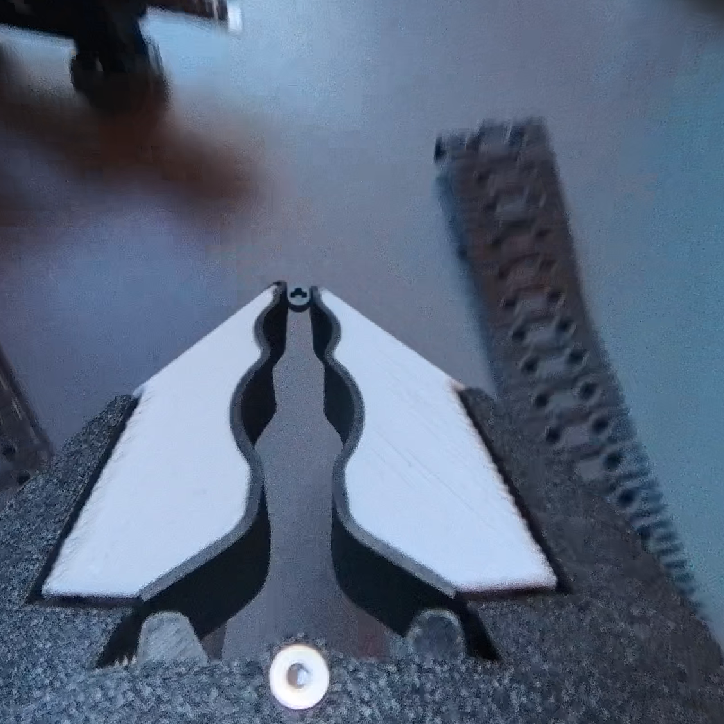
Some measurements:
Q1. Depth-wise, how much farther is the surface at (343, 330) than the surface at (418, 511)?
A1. About 4.0 cm

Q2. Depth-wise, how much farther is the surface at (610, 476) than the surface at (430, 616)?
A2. About 11.9 cm

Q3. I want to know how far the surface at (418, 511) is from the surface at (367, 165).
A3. About 17.1 cm

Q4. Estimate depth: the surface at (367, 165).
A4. About 21.3 cm

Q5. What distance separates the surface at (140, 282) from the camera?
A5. About 19.7 cm

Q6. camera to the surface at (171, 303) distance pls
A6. About 19.6 cm

